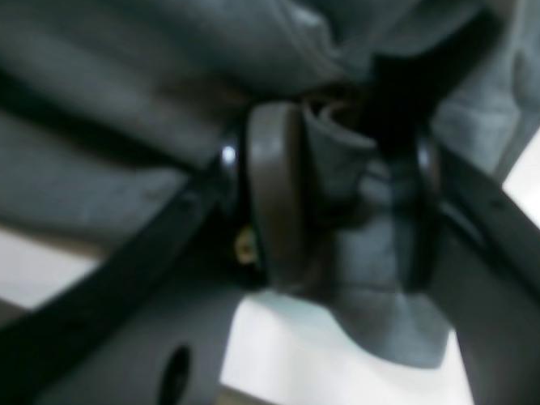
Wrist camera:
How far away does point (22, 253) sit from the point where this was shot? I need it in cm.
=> 13.2 centimeters from the camera.
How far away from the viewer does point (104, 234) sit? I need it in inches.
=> Depth: 4.8 inches.
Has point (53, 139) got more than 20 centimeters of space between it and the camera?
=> no
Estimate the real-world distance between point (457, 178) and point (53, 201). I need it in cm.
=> Roughly 9.8 centimeters in a straight line.
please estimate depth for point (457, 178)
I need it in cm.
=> The camera is 8.1 centimeters from point (457, 178).
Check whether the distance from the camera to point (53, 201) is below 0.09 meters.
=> no
